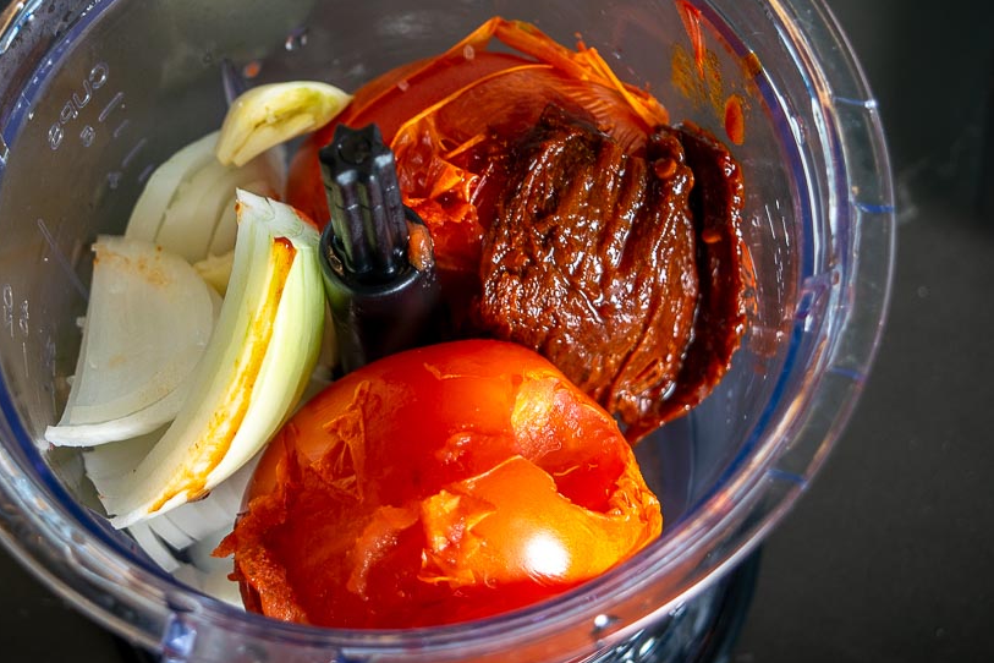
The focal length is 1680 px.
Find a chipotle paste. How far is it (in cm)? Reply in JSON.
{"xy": [619, 263], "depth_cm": 24.7}
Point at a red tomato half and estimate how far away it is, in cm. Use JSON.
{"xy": [438, 494], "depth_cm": 22.4}
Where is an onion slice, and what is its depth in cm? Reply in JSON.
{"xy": [232, 370], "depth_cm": 23.5}
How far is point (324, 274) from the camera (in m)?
0.242
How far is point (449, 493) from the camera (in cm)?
22.4
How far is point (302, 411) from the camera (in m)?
0.242
